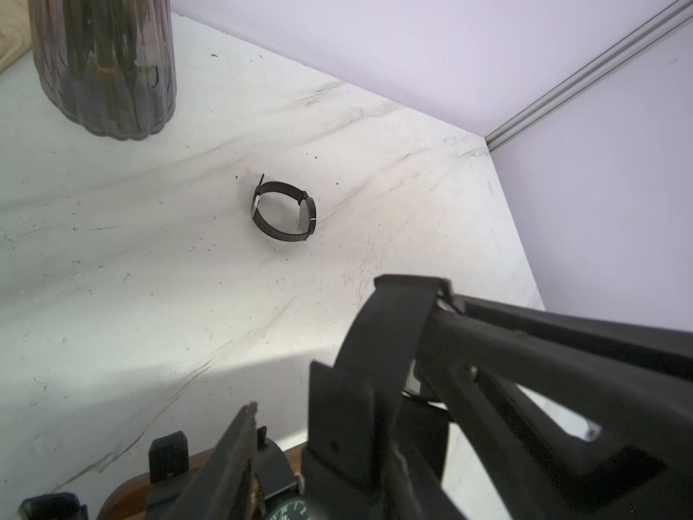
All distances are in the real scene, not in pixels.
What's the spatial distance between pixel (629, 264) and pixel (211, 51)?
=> ~76.7 cm.
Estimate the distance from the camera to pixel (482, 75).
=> ~57.2 cm.
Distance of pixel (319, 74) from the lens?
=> ~45.1 cm.
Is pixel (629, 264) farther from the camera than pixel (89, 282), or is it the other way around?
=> Pixel (629, 264).
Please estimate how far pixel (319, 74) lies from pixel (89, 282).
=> ~40.7 cm.
